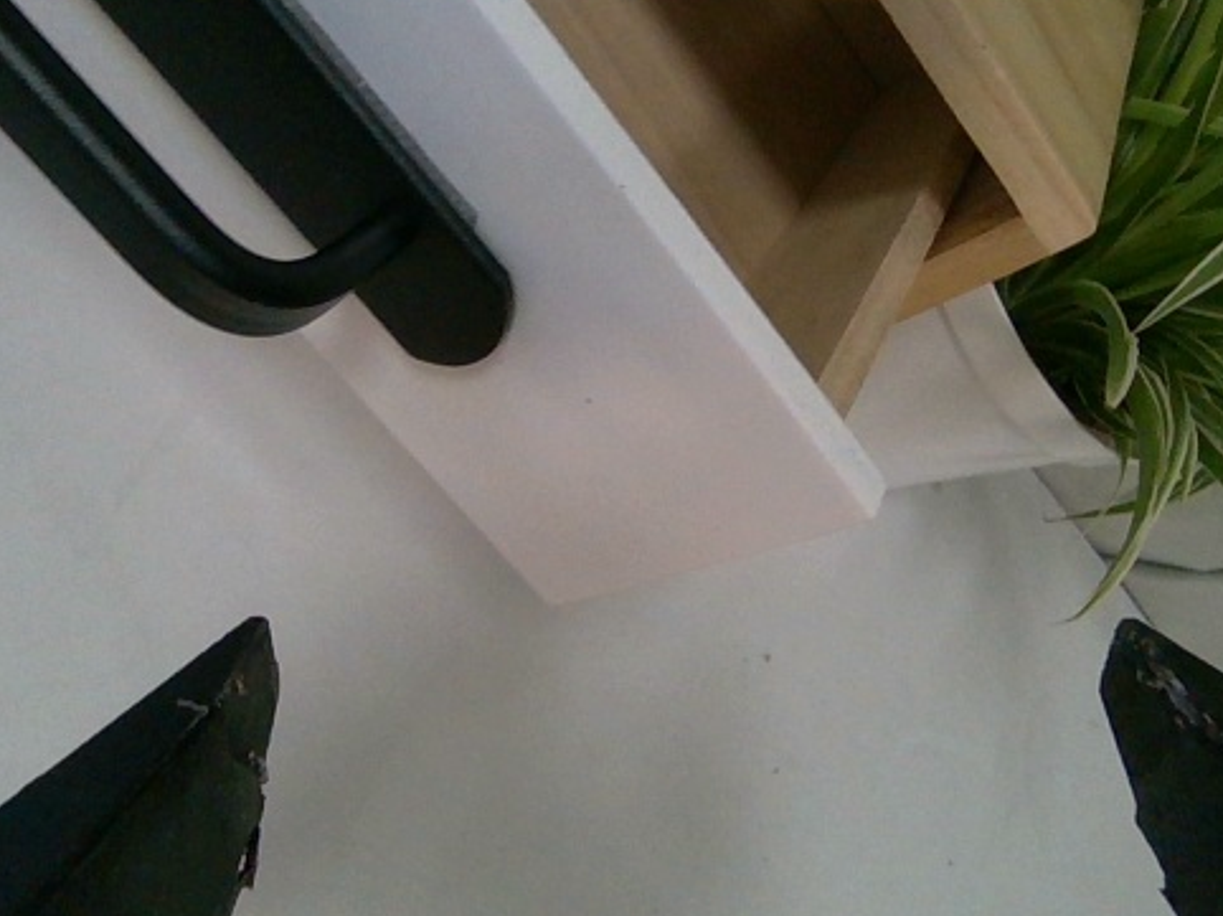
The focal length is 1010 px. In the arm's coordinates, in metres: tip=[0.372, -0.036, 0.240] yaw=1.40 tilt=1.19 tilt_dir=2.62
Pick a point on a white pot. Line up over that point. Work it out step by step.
White pot: pixel (952, 407)
Where the gripper would land: (36, 847)
Offset right in the picture: about 0.256 m
Offset up in the picture: about 0.176 m
Picture right, in the arm's axes = (cos(yaw), sin(yaw)) = (cos(1.40), sin(1.40)) = (0.170, 0.985)
Picture up, in the arm's axes = (-sin(yaw), cos(yaw)) = (-0.985, 0.170)
Move = offset right * picture right + offset up * picture up = 0.256 * (0.170, 0.985) + 0.176 * (-0.985, 0.170) = (-0.130, 0.282) m
Target = tip + move = (0.372, -0.036) + (-0.130, 0.282) = (0.242, 0.246) m
Distance to move = sqrt((-0.130)^2 + 0.282^2) = 0.311 m
Lined up to begin with (within 0.02 m)? 0.311 >= 0.02, so no
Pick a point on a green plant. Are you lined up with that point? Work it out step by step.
Green plant: pixel (1216, 331)
Where the gripper would land: (36, 847)
Offset right in the picture: about 0.284 m
Offset up in the picture: about 0.179 m
Picture right, in the arm's axes = (cos(yaw), sin(yaw)) = (cos(1.40), sin(1.40)) = (0.170, 0.985)
Picture up, in the arm's axes = (-sin(yaw), cos(yaw)) = (-0.985, 0.170)
Move = offset right * picture right + offset up * picture up = 0.284 * (0.170, 0.985) + 0.179 * (-0.985, 0.170) = (-0.128, 0.310) m
Target = tip + move = (0.372, -0.036) + (-0.128, 0.310) = (0.244, 0.274) m
Distance to move = sqrt((-0.128)^2 + 0.310^2) = 0.335 m
Lined up (within 0.02 m)? 0.335 >= 0.02, so no
